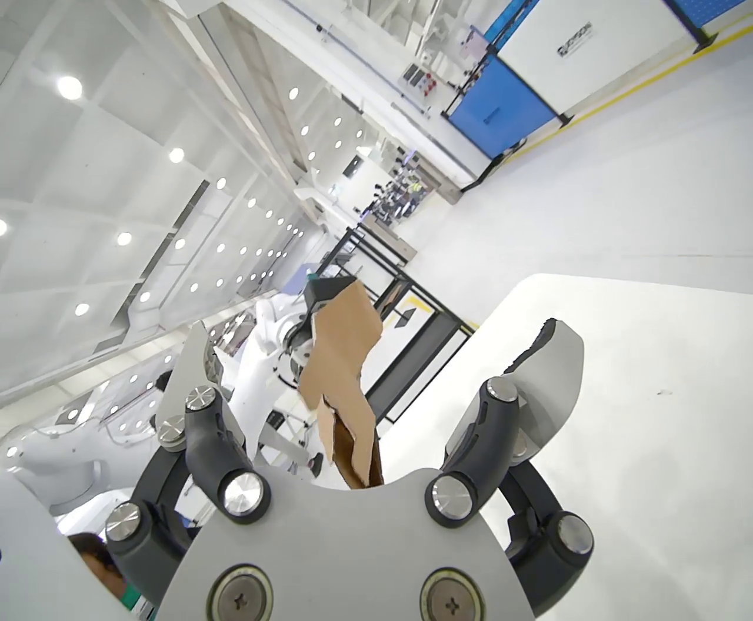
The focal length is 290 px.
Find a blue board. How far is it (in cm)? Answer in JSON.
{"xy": [500, 110], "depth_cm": 319.1}
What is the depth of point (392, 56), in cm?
332.5
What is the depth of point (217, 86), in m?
3.757
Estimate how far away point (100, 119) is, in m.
2.836
